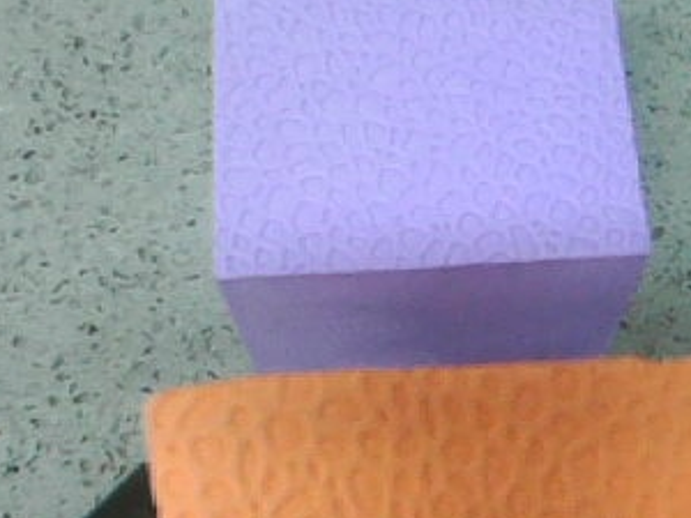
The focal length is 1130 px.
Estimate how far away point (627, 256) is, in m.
0.156
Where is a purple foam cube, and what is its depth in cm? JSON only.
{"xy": [429, 178], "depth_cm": 15.9}
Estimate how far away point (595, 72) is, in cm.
16.7
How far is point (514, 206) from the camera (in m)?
0.158
